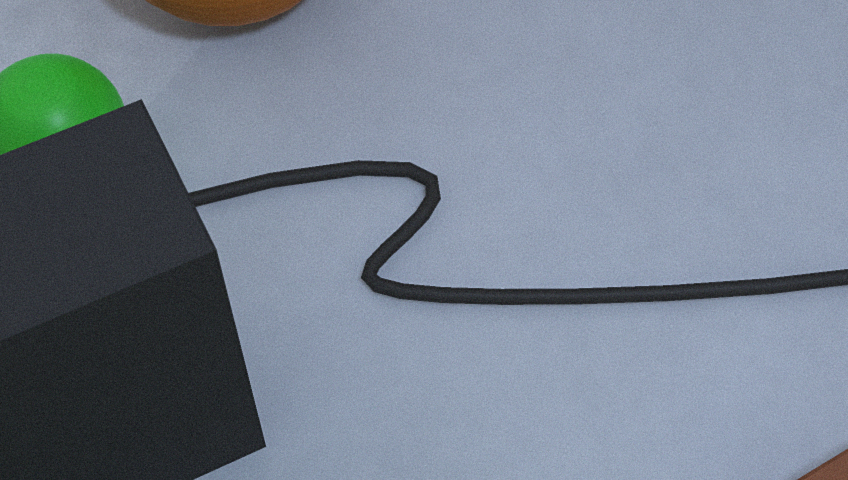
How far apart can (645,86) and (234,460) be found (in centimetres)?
16.0

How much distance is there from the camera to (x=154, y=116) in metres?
0.461

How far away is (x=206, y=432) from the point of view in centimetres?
38.5

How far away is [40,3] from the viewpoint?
485 millimetres

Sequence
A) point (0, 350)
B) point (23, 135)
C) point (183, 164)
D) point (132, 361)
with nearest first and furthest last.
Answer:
1. point (0, 350)
2. point (132, 361)
3. point (23, 135)
4. point (183, 164)

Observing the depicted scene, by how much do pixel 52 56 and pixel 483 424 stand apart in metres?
0.149

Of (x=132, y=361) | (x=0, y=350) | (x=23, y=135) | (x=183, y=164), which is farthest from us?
(x=183, y=164)

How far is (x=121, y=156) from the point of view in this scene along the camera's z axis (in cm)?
33.4

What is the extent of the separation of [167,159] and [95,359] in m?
0.044

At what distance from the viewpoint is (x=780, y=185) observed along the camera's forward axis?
445 millimetres

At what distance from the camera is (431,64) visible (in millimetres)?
469

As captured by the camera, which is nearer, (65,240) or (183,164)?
(65,240)

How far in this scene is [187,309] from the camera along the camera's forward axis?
13.23 inches

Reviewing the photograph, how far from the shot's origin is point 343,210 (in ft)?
1.456

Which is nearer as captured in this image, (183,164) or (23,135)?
(23,135)

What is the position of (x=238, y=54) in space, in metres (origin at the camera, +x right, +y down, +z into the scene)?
(-0.054, -0.054, 0.472)

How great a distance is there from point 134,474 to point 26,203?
0.086 meters

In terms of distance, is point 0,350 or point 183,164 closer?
point 0,350

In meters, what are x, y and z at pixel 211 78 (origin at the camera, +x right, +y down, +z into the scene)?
(-0.062, -0.047, 0.467)

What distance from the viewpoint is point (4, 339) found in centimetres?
31.3

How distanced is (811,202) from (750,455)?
0.078 meters

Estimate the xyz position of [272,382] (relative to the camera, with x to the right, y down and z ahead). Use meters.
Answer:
(-0.039, 0.037, 0.417)

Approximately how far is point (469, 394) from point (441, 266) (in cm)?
3.9
